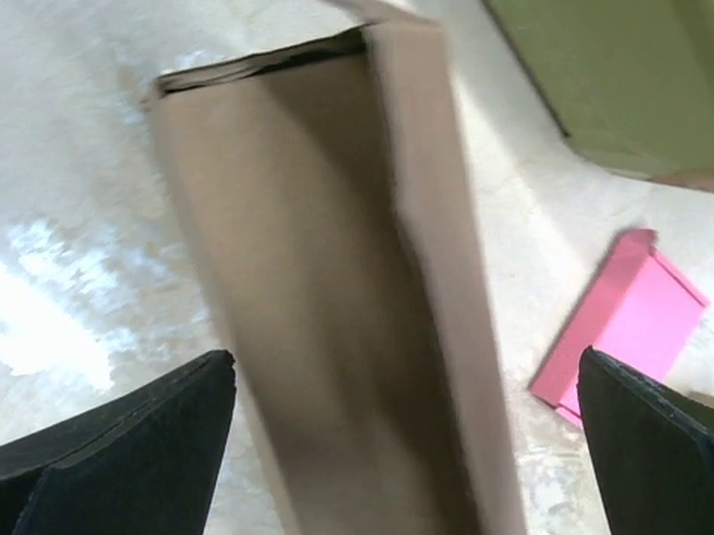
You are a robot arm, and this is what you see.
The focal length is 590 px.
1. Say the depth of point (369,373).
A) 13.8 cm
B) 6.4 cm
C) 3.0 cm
A)
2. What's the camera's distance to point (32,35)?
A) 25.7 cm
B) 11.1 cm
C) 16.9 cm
A)
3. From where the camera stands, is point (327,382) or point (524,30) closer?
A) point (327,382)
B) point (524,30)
A)
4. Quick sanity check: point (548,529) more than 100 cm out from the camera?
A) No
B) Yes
A)
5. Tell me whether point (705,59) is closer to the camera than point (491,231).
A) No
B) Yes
B)
